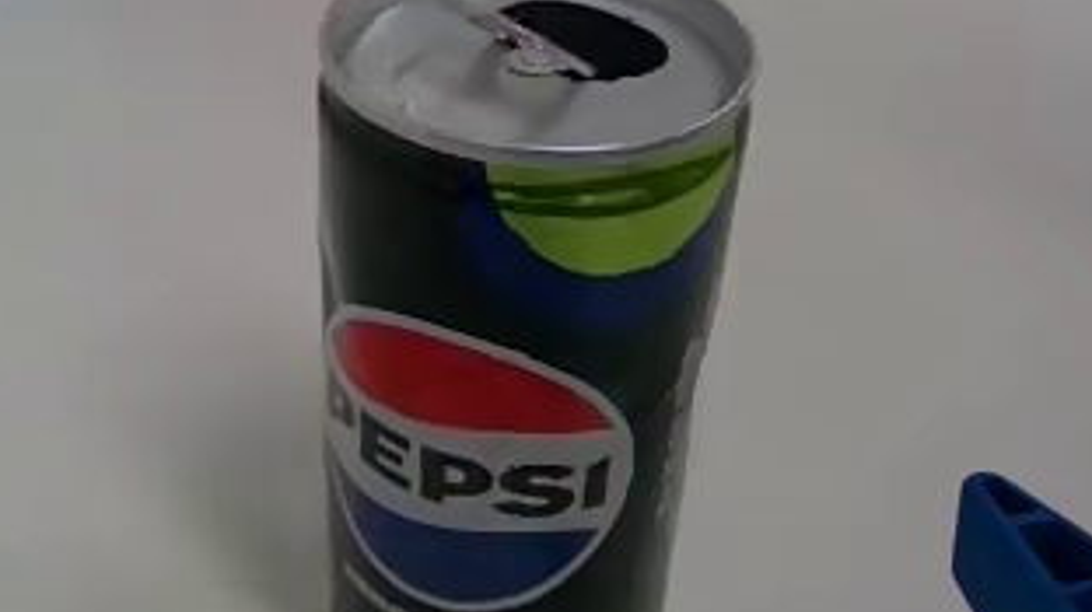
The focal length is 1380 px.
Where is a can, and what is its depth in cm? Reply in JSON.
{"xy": [526, 215], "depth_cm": 14.7}
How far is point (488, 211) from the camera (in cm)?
14.8
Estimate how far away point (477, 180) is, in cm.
14.6
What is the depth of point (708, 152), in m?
0.15
